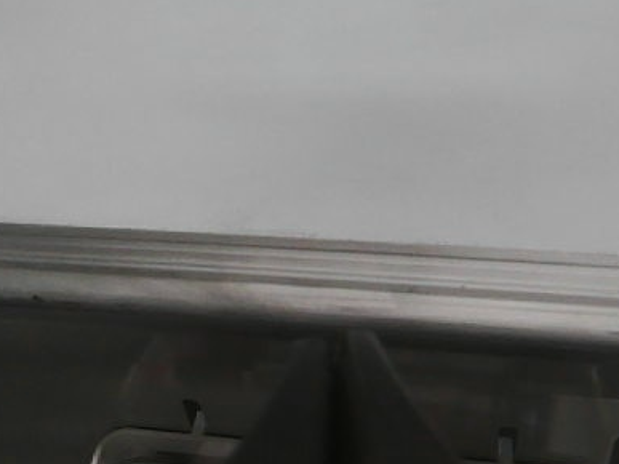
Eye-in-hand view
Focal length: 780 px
- lens-to-rail seen at <66, 264> distance (centimetres): 19.8
- farther from viewpoint the spot at pixel <571, 138> vs the spot at pixel <387, 428>: spot at pixel <571, 138>
- range to the spot at pixel <491, 119> (centimetres): 18.4
- distance camera to the spot at pixel <503, 258> (centimetres): 18.7
